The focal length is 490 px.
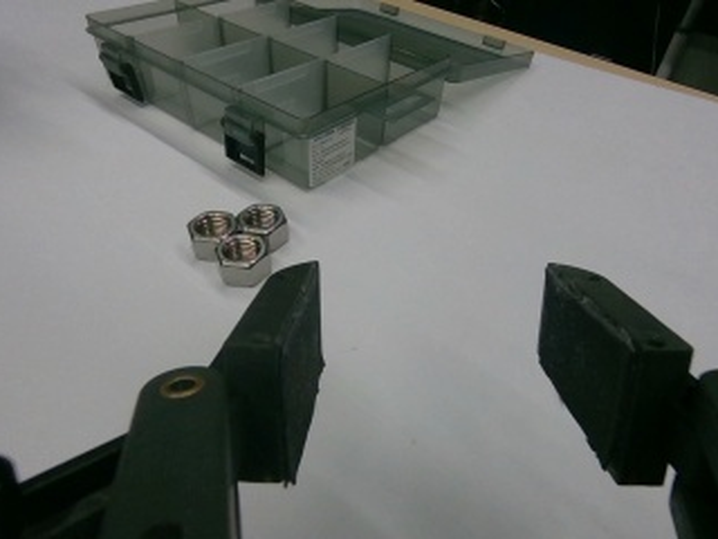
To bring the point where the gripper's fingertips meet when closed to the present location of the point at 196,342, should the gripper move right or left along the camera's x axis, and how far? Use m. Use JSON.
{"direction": "left", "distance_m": 0.076}

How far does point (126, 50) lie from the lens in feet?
0.984

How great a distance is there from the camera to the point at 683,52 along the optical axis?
131.9 centimetres

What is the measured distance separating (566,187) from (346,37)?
191mm

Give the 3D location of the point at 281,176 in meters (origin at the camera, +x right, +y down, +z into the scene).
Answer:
(-0.041, -0.050, 0.263)

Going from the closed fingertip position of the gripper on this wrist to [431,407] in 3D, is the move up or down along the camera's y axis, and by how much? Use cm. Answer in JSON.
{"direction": "down", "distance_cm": 4.2}

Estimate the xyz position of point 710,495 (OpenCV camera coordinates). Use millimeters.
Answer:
(46, 29, 60)

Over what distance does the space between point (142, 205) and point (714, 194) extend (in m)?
0.321

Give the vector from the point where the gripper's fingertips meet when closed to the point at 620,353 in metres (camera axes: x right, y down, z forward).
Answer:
(0.023, 0.006, -0.041)

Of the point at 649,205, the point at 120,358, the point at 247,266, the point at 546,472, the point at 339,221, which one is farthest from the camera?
the point at 649,205

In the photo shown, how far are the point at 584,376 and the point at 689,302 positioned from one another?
171 millimetres

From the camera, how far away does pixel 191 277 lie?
211 mm

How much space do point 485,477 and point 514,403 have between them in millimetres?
31

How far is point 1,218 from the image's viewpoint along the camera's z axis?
0.234 meters

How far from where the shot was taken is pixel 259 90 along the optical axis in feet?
0.850

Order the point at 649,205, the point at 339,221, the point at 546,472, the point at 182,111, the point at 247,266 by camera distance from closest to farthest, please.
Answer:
the point at 546,472
the point at 247,266
the point at 339,221
the point at 649,205
the point at 182,111

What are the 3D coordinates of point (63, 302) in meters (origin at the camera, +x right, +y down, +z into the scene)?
(-0.116, 0.013, 0.199)

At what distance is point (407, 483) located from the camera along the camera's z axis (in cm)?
15.0

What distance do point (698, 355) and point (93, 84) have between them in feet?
1.271

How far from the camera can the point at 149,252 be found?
221 mm

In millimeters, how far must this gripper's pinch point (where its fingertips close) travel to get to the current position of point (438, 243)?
125

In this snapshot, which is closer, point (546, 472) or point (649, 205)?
point (546, 472)

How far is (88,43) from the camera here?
0.391 m

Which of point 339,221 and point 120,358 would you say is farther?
point 339,221

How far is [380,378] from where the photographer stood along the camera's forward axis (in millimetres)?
177

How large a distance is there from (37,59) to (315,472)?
374 mm

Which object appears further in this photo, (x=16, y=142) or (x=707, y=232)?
(x=16, y=142)
